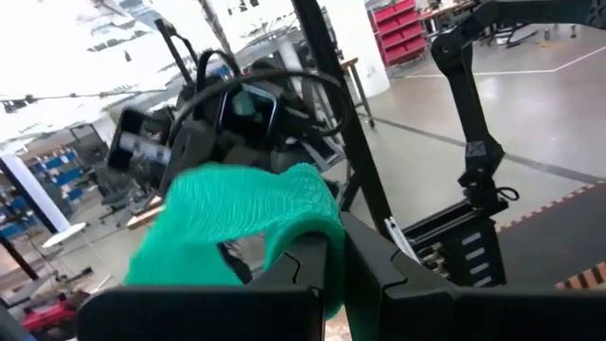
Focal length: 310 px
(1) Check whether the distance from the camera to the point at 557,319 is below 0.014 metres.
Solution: Nope.
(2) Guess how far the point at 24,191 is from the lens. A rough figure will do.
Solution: The point at 24,191 is at a depth of 2.9 metres.
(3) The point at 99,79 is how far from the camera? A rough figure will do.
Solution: In camera coordinates, the point at 99,79 has a depth of 4.4 metres.
